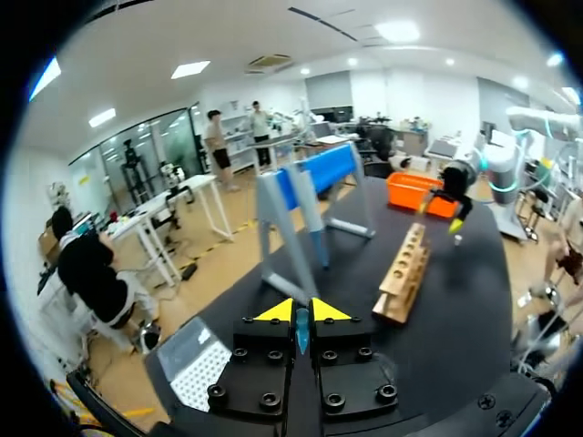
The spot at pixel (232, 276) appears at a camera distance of 1.58 metres.
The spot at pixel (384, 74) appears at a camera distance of 3.55 metres.
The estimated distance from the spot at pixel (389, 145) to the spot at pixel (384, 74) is 3.88 metres.
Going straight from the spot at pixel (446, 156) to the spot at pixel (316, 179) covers 1.83 metres.
